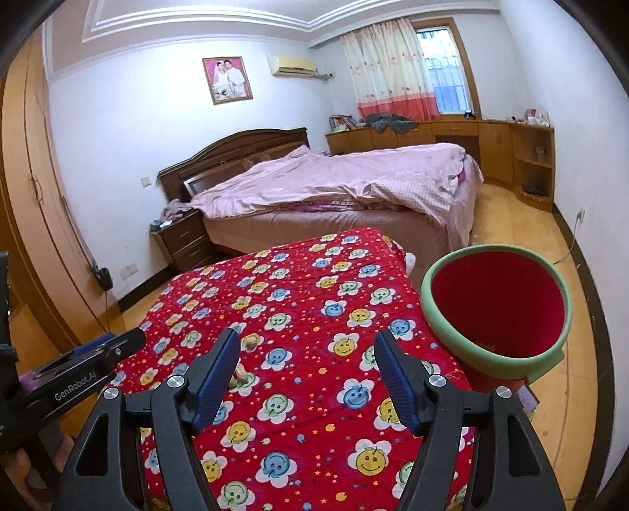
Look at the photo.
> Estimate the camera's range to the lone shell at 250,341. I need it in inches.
12.9 in
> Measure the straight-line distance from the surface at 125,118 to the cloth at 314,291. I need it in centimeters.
237.8 cm
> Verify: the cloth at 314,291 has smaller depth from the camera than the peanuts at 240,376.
No
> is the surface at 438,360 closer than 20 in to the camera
Yes
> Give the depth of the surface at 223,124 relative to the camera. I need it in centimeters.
217.7 cm
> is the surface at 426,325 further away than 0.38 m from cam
No
